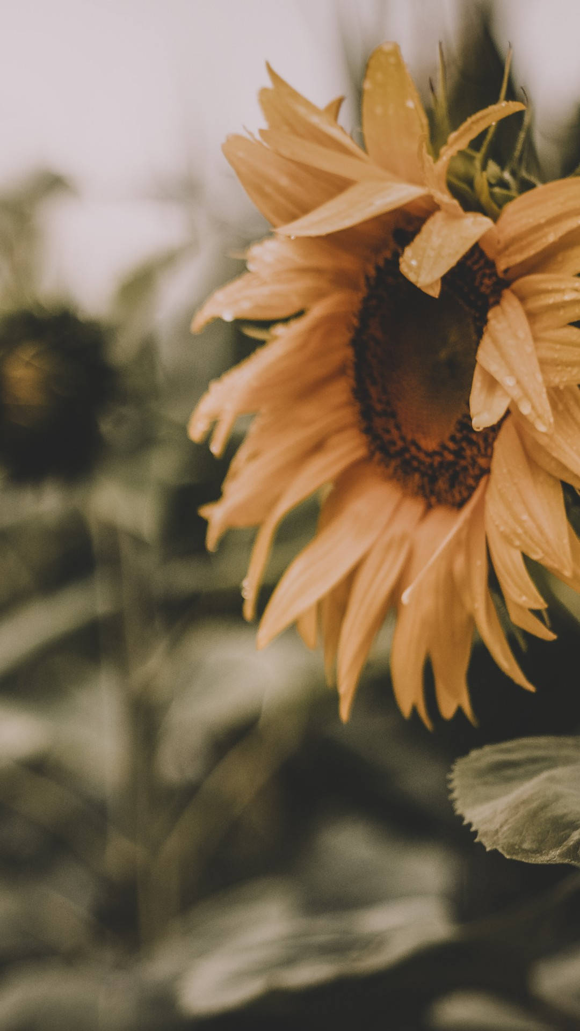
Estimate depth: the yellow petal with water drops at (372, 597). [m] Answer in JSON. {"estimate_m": 0.397}
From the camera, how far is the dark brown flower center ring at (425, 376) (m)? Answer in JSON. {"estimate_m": 0.424}
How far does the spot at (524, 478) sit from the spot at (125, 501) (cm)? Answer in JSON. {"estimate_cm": 26.4}
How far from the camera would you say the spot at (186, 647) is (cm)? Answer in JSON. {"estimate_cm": 60.2}
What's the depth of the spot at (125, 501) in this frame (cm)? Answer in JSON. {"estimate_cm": 56.6}
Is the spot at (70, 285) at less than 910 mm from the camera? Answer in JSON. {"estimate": true}
